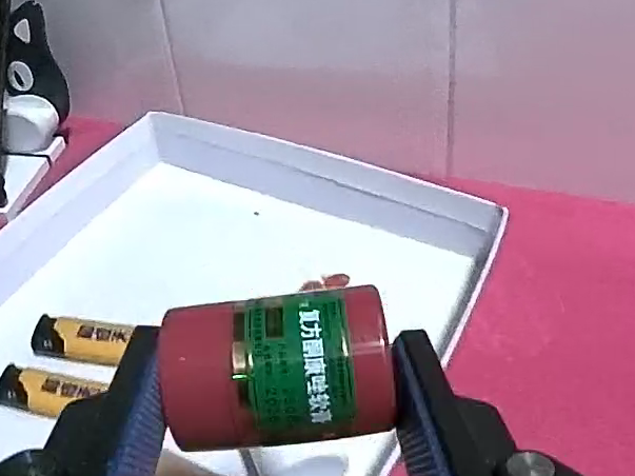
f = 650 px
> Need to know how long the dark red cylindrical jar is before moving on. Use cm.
I'd guess 3.8 cm.
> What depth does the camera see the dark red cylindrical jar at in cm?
It's roughly 10.1 cm from the lens.
